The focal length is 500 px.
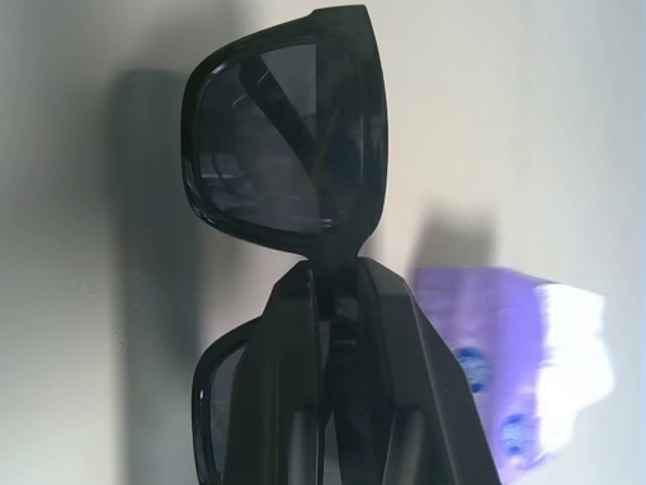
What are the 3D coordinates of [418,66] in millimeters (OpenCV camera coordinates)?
(64, -118, 341)

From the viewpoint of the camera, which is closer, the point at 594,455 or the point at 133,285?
the point at 133,285

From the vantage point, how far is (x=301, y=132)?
0.419 feet

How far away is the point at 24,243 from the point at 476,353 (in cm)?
23.9

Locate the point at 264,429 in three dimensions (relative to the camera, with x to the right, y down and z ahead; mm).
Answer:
(-9, 30, 79)

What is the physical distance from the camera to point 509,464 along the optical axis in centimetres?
27.2

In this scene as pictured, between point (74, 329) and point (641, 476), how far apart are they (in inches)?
34.15

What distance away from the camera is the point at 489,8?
429 mm

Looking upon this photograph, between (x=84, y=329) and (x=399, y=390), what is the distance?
130 millimetres

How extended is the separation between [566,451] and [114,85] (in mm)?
551

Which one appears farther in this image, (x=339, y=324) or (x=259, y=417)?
(x=339, y=324)

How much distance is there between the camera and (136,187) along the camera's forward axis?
0.614 feet

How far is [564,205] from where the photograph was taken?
1.810ft

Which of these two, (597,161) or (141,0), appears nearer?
(141,0)

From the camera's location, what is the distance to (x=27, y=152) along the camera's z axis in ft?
0.52

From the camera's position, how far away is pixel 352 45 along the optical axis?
12.8cm

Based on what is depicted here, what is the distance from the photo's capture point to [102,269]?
6.97 inches
